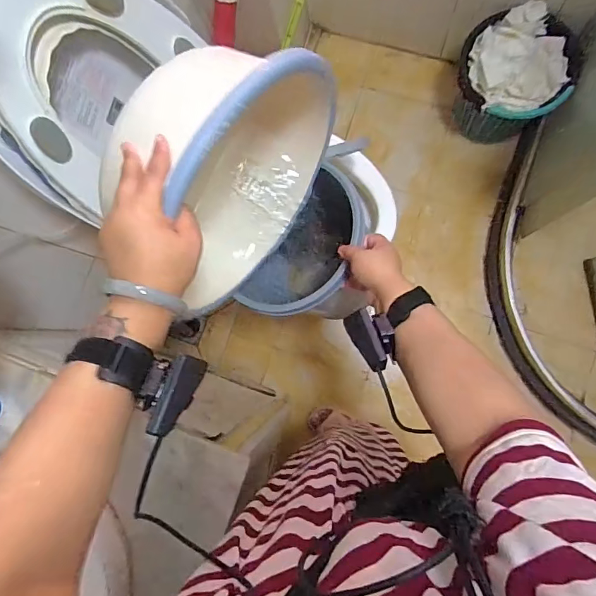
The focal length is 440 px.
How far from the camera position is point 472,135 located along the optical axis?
4.243ft

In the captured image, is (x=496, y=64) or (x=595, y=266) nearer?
(x=496, y=64)

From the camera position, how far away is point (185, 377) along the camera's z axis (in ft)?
1.237

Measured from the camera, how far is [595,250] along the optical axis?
1408 millimetres

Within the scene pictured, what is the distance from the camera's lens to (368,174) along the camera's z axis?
3.276 feet

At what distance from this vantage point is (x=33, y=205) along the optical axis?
32.94 inches

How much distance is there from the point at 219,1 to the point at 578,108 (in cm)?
93.8

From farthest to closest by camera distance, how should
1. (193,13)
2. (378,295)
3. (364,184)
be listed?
(193,13)
(364,184)
(378,295)

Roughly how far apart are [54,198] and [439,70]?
1215mm

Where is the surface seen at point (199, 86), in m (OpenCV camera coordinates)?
(-0.102, -0.220, 0.449)

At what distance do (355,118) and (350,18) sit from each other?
0.282 m

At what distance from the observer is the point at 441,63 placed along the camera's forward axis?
53.62 inches

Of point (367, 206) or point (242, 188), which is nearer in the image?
point (242, 188)

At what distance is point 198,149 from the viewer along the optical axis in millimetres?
375

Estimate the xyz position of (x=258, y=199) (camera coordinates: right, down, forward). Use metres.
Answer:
(-0.062, -0.155, 0.688)

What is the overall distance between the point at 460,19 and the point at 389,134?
1.231 ft

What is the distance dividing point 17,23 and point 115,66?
19.9 centimetres

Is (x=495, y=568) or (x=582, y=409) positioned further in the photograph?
(x=582, y=409)

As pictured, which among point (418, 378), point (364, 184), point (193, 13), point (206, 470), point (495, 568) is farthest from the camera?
point (193, 13)

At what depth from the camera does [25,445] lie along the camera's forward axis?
289 millimetres

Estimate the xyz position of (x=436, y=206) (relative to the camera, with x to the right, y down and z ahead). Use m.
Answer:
(0.415, -0.274, 1.299)

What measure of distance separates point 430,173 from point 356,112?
325mm

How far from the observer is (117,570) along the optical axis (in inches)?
24.83
